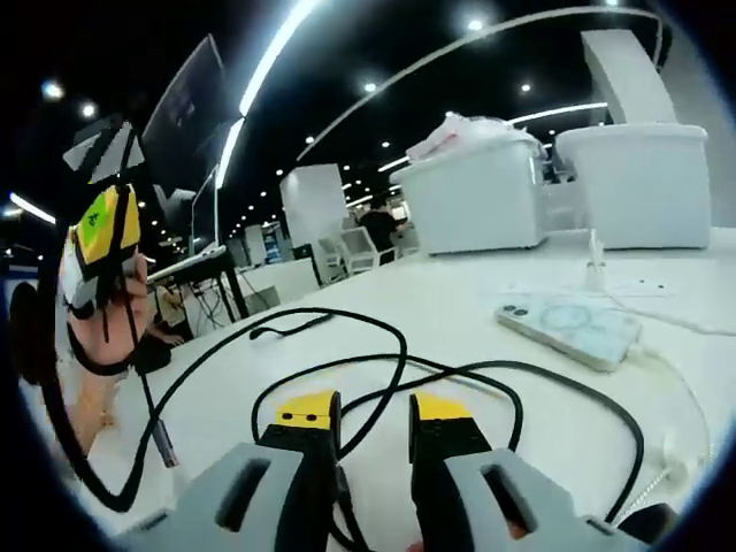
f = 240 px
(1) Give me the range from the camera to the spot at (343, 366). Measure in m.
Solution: 0.227 metres
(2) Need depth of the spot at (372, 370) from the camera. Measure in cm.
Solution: 20.9 centimetres
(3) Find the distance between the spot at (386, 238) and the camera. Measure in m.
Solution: 2.902 metres
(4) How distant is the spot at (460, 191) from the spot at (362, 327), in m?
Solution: 0.446 metres
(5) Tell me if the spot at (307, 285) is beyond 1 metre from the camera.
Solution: Yep
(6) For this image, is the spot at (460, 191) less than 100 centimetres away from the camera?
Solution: Yep
